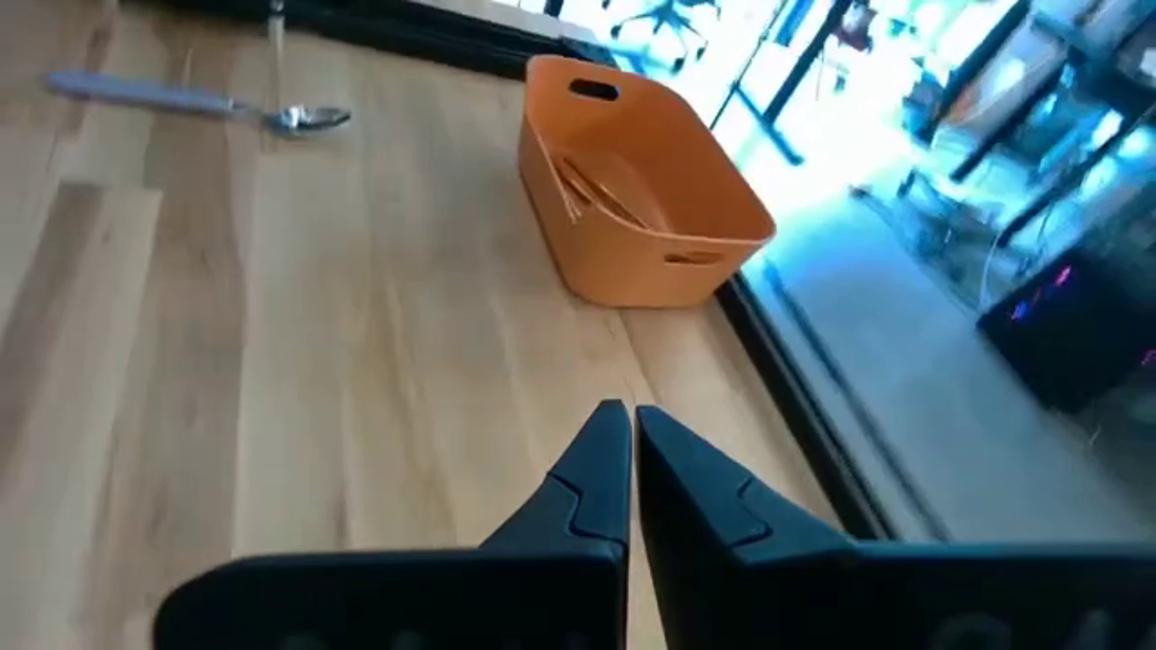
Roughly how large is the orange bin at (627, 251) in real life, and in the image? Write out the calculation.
Physical size ≈ 22.2 cm
Edges: (531, 60), (703, 298)
Size in pixels = √((703 − 531)² + (298 − 60)²) = 294 px
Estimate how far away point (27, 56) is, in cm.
35.5
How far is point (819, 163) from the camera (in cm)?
318.7
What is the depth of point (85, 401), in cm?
24.1
